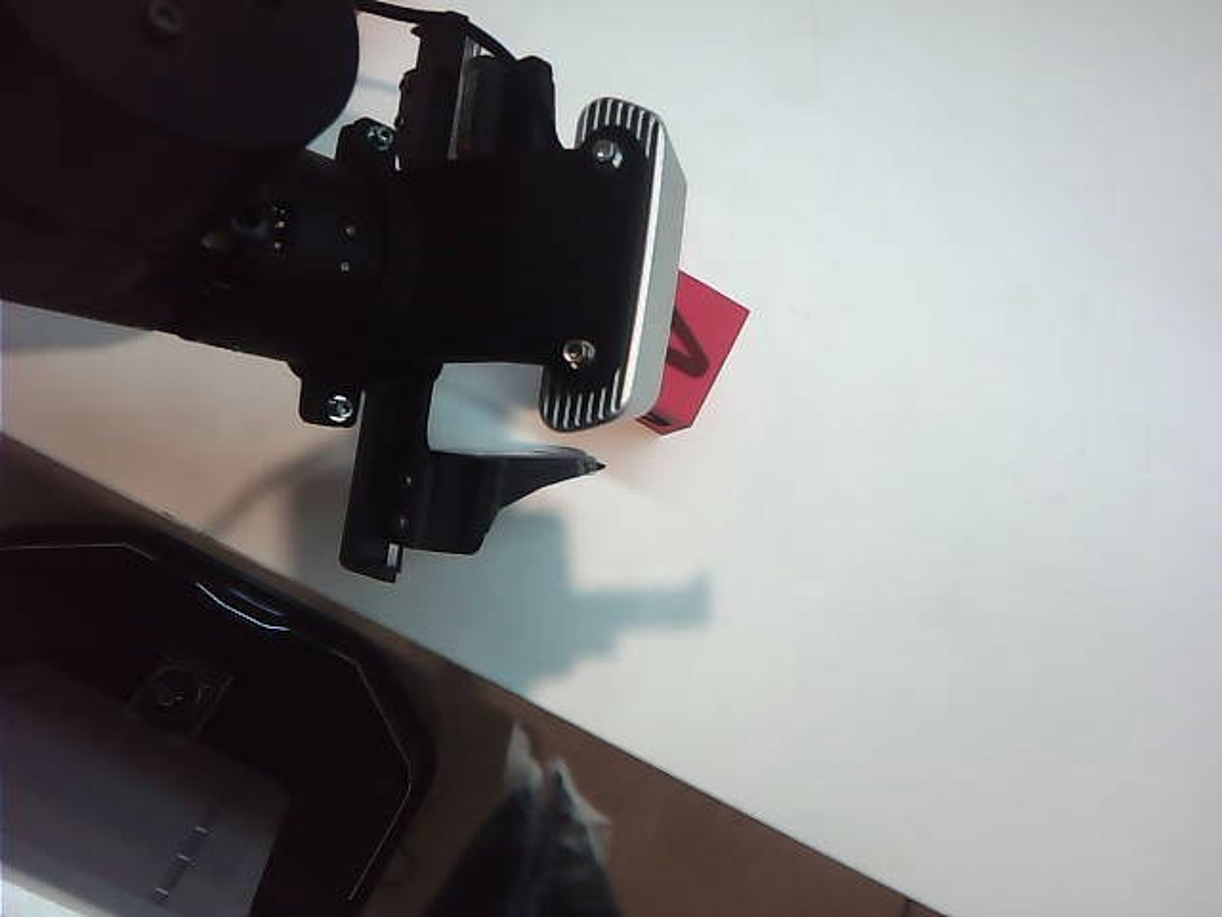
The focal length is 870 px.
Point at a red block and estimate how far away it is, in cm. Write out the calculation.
Pixel: (705, 352)
Endpoints: (675, 431), (715, 289)
Size in the image = √((715 − 675)² + (431 − 289)²) = 148 px
Real size ≈ 5.4 cm
Depth = focal length × real size ÷ size in the image = 870 × 5.4 ÷ 148 = 31.7 cm
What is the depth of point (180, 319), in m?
0.208
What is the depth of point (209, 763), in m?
0.908
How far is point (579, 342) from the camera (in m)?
0.194
